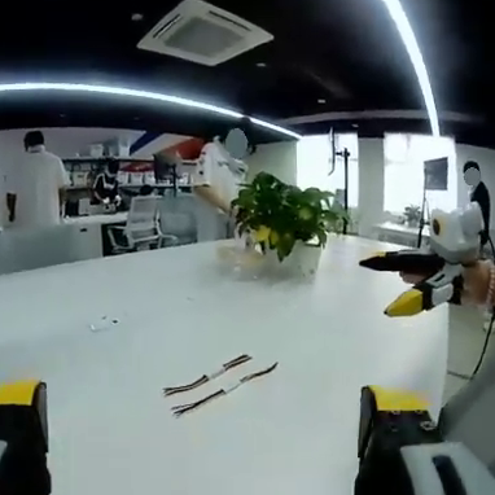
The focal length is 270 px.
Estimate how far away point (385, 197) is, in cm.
432.0
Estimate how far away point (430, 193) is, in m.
2.254
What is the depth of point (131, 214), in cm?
292.9
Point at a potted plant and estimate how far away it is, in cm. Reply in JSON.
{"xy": [283, 218], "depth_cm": 80.0}
